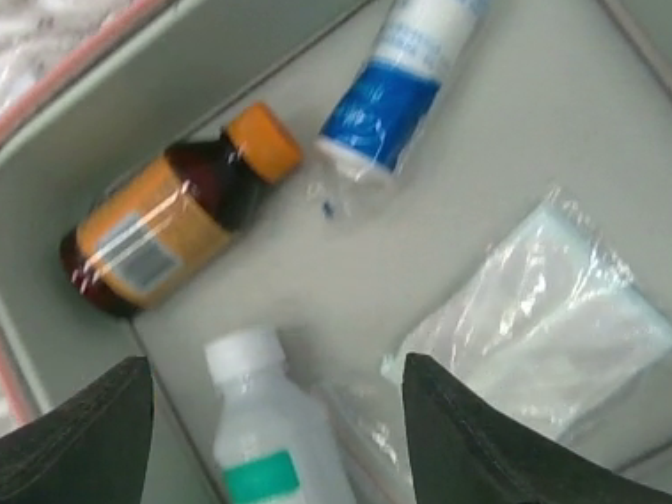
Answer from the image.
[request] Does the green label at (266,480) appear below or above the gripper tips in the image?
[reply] below
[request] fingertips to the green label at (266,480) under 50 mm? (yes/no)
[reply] no
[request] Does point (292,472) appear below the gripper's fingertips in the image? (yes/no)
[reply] yes
